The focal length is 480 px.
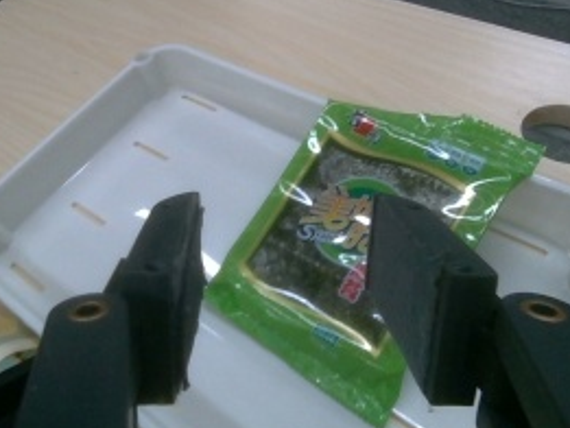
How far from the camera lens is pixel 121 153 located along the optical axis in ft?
1.115

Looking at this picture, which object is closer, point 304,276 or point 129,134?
point 304,276

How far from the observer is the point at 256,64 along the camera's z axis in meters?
0.384

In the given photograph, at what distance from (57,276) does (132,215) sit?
0.198 ft

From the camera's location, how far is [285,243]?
26.0cm

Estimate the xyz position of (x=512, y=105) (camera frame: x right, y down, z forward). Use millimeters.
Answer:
(152, -73, 332)

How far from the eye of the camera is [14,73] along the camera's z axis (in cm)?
41.5

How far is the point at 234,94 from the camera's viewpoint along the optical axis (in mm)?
340

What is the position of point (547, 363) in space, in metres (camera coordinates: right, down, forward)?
(0.031, 0.018, 0.061)

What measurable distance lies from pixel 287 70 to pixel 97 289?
0.716 feet

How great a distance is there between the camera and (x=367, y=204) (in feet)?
0.848

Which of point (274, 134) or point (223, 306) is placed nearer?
point (223, 306)

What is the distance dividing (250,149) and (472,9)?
132.4 centimetres

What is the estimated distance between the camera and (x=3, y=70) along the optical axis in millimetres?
419

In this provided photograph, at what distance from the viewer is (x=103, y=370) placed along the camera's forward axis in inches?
2.20

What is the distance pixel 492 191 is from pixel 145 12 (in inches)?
14.25

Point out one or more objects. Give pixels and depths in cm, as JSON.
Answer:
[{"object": "packet", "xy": [326, 252], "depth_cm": 25.4}]

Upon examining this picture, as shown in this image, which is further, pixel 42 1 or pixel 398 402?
pixel 42 1
